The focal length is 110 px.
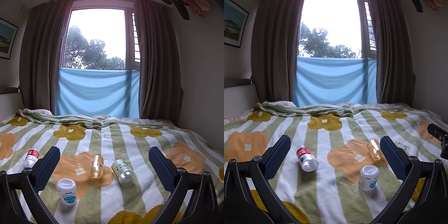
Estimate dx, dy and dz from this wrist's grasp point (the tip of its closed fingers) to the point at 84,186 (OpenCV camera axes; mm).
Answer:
(-81, 211, 161)

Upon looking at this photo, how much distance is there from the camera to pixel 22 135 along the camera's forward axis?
1.627 feet

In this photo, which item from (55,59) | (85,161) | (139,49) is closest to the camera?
(85,161)

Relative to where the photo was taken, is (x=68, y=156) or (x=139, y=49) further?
(x=139, y=49)

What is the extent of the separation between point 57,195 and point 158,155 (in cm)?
32.3

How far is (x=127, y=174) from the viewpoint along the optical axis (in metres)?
0.303

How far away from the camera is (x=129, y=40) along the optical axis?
120.1 centimetres

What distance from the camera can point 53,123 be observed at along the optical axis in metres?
0.766

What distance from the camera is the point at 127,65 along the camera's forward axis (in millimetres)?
1261

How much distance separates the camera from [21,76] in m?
0.863

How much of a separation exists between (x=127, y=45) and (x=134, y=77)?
0.466 metres

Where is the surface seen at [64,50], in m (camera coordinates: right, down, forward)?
(-0.617, -0.830, 1.138)

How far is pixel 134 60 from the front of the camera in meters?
1.257

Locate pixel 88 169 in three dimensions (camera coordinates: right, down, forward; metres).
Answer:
(-0.096, 0.238, 0.382)

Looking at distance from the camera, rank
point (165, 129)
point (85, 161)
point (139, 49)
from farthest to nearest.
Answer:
1. point (139, 49)
2. point (165, 129)
3. point (85, 161)

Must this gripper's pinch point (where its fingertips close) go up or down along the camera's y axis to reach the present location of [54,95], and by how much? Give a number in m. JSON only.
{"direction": "up", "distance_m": 0.236}

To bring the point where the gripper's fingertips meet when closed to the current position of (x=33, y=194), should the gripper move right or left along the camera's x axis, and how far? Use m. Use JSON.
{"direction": "left", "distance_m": 0.037}

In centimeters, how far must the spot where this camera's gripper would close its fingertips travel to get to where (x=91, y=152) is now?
42.7

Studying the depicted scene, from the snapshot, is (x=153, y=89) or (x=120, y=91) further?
(x=120, y=91)

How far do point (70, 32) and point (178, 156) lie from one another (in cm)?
177.4

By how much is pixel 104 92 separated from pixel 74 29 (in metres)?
1.041

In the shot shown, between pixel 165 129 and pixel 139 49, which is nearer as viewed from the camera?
pixel 165 129

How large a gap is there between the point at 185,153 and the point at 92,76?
3.936ft

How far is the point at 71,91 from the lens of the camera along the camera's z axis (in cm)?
118.7

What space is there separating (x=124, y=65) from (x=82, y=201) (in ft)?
4.628

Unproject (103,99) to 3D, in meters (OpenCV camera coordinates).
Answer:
(-0.101, -0.149, 1.287)

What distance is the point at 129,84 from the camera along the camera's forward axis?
4.271ft
